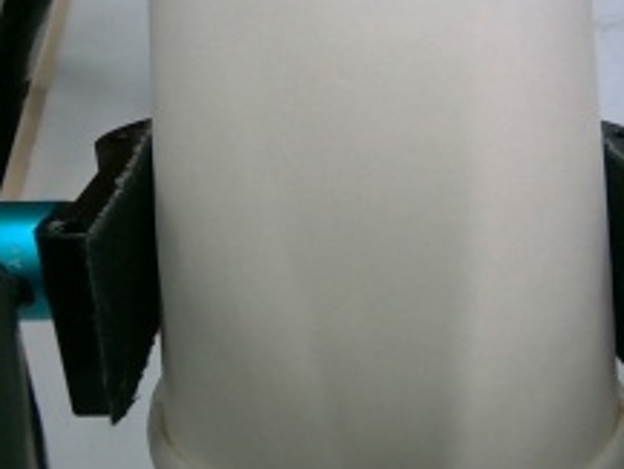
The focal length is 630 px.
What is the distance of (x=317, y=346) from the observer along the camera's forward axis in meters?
0.071

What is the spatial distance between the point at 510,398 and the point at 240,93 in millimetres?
47

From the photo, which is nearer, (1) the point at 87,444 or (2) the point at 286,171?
(2) the point at 286,171

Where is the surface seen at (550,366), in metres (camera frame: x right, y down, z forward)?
(0.028, 0.016, 0.075)

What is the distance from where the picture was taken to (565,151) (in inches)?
2.99

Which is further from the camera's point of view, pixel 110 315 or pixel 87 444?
pixel 87 444

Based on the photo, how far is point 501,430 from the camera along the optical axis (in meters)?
0.073

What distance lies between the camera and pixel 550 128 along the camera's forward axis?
0.074 m

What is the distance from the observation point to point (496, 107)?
0.070 meters

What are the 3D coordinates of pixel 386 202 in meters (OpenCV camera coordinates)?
(0.008, -0.004, 0.069)

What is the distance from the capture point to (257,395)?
74 mm

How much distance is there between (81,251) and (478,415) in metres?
0.050

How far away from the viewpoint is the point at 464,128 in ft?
0.228

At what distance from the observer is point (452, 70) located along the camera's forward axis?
0.068 meters

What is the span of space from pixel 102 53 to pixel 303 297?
30.0 centimetres

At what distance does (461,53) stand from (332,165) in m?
0.019

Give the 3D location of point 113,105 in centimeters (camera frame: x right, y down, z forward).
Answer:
(-9.4, -6.2, 29.5)

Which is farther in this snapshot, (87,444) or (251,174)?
(87,444)

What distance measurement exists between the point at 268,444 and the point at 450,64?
48 mm

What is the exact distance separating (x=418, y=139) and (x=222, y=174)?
0.023 meters

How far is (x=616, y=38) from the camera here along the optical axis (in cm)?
34.4
